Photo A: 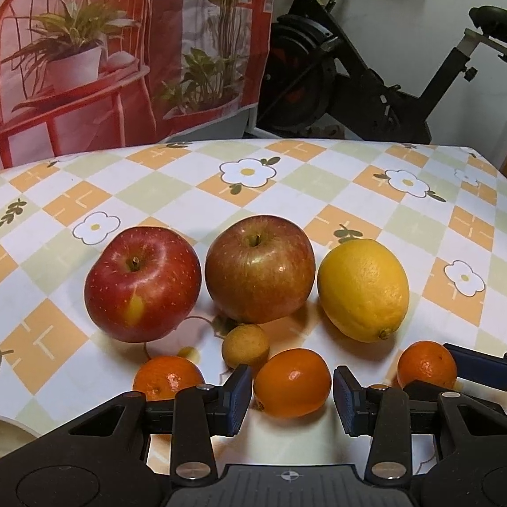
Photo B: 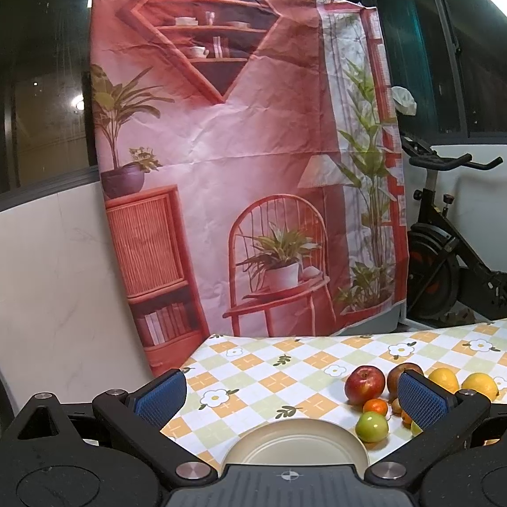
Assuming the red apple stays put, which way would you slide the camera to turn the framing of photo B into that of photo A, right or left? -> right
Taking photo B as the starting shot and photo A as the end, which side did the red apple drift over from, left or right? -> right
